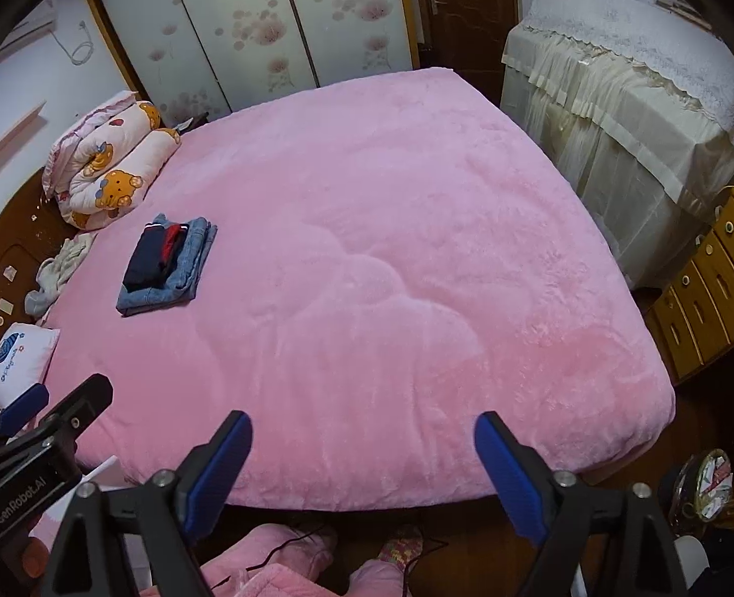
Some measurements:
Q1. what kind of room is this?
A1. A bedroom

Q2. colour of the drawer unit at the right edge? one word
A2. Brown

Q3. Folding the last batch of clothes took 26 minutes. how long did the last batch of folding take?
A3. It took 26 minutes.

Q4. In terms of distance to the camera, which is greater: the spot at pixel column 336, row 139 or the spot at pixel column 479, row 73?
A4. the spot at pixel column 479, row 73

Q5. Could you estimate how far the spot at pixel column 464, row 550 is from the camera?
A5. about 655 mm

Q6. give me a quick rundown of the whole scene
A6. A large bed with a fuzzy pink cover fills most of the view, with a small stack of folded clothes and a rolled-up bear-print quilt on its left side. Sliding doors with a floral pattern are at the back, and a piece of furniture draped in cream lacy fabric is on the right. Black and blue gripper parts show along the bottom, with someone's legs in pink between them.

